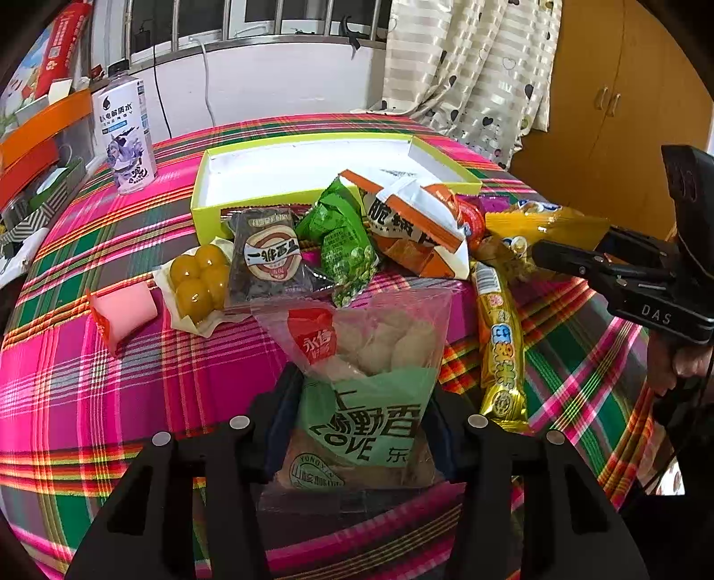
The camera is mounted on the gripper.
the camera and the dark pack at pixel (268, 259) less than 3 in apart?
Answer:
No
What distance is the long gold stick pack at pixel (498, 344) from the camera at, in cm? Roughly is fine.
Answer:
I'd estimate 14 cm.
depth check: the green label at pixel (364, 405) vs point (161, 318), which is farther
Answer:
My answer is point (161, 318).
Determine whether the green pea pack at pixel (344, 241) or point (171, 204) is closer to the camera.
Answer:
The green pea pack at pixel (344, 241), it seems.
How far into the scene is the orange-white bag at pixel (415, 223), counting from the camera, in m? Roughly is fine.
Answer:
Roughly 0.14 m from the viewpoint.
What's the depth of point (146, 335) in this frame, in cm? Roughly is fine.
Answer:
14 cm or so.
